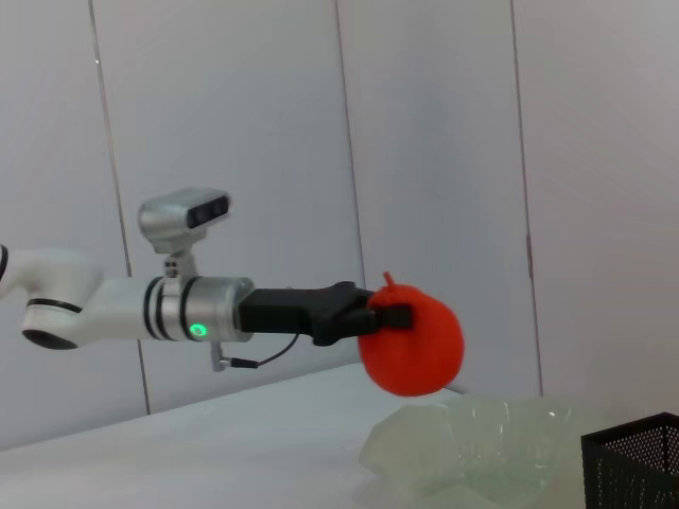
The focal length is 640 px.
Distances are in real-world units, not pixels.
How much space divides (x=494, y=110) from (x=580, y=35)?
0.132m

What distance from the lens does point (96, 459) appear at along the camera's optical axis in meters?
0.718

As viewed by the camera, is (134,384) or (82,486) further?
(134,384)

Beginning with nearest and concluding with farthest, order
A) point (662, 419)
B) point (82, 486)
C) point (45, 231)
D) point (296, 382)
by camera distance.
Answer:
1. point (662, 419)
2. point (82, 486)
3. point (45, 231)
4. point (296, 382)

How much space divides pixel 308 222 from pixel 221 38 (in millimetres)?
285

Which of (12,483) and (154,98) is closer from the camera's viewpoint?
(12,483)

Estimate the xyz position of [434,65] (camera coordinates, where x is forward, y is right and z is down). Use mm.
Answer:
(793, 107, -234)

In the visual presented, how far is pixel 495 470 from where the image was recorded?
592 millimetres

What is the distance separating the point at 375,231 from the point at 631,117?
47.4cm

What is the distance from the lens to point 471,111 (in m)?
0.744

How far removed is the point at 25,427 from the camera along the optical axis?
0.793m

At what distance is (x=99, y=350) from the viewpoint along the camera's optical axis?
2.737 feet

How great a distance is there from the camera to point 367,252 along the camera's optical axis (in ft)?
3.315

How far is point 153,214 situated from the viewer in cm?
55.1

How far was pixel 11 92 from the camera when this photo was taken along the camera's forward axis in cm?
78.4

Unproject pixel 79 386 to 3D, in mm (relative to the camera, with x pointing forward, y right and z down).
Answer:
(823, -340, 166)

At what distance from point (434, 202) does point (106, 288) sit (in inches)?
16.93

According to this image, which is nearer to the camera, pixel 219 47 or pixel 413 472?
pixel 413 472

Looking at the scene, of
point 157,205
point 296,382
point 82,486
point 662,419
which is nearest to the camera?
point 662,419

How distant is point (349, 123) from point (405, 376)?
1.837 ft

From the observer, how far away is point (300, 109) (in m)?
0.954

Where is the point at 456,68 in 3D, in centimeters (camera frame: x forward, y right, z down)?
(75.6, 12.8, -21.9)

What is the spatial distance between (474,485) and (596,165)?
0.311 meters
